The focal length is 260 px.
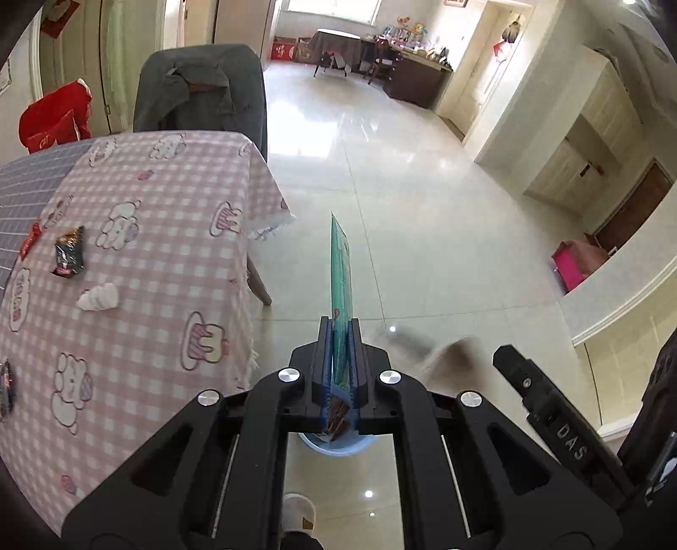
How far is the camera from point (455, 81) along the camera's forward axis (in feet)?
8.638

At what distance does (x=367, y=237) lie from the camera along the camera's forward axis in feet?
4.294

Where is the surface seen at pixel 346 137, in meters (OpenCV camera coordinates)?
(0.051, -0.973, 1.908)

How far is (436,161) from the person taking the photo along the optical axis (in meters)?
2.089

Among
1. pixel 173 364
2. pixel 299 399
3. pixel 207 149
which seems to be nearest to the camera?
pixel 299 399

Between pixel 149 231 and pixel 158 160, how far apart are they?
147mm

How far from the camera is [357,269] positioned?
118.1cm

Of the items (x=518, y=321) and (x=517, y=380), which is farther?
(x=518, y=321)

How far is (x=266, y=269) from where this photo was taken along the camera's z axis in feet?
3.493

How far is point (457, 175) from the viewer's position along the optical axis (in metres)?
2.046

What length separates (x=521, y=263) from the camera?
1568 millimetres

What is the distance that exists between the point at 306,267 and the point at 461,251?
3.066 ft

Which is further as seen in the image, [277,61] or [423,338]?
[277,61]

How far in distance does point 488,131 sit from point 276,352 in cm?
272.6

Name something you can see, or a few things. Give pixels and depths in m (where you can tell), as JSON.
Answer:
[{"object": "pink checked cloth", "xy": [169, 237], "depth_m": 0.242}, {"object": "grey-covered chair", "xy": [203, 88], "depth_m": 0.707}, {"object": "long teal wrapper", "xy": [341, 271], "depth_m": 0.140}, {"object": "dark snack wrapper", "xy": [70, 256]}, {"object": "red wrapper", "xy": [30, 241]}, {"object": "falling newspaper", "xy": [457, 365]}]

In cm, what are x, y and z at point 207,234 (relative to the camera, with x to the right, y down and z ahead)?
(-14.4, -2.9, 25.8)

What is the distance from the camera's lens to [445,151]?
2.294m

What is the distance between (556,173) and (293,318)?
3.174m
